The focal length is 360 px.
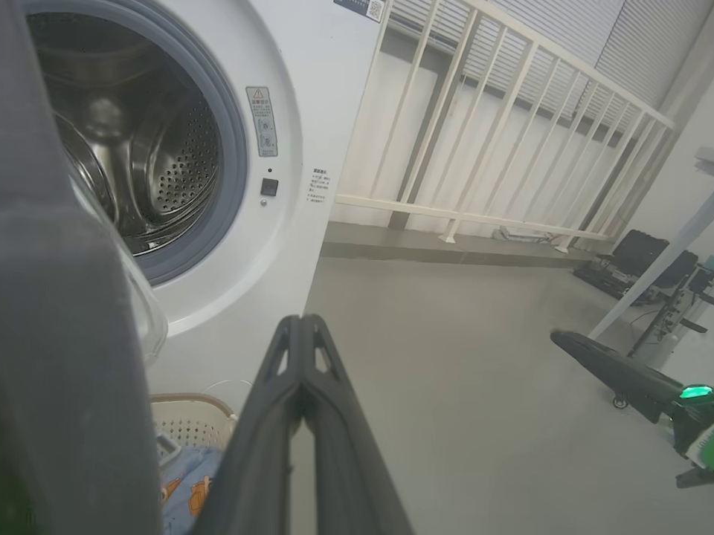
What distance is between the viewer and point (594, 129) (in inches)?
81.48

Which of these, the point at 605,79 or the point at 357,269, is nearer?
the point at 357,269

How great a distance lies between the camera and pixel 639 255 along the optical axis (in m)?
2.376

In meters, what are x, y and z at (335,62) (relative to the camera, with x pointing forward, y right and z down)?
(0.438, -0.026, -0.240)

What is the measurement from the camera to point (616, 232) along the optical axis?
8.692 feet

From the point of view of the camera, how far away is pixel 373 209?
185.0 cm

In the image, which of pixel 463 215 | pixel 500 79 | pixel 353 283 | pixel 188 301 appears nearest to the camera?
pixel 188 301

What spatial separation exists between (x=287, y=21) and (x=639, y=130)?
257.0cm

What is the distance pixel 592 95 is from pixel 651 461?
5.514 feet

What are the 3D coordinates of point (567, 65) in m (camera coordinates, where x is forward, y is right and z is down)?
(1.728, 0.916, -0.885)

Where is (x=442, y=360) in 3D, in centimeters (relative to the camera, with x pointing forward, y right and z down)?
(110.5, 24.8, 27.5)

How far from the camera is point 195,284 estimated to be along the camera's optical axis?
498 millimetres

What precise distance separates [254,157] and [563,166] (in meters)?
2.077

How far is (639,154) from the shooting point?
7.827 feet

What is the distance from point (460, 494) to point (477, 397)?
0.327m

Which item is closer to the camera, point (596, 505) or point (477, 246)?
point (596, 505)

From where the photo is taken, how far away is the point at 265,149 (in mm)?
463

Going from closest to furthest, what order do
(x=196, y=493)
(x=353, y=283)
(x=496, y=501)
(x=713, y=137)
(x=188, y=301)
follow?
1. (x=196, y=493)
2. (x=188, y=301)
3. (x=496, y=501)
4. (x=353, y=283)
5. (x=713, y=137)

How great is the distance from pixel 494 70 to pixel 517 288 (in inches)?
37.97

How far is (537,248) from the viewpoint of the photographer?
2249mm

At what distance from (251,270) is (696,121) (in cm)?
294.6

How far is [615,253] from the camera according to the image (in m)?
2.568

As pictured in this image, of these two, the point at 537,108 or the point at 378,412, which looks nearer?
the point at 378,412
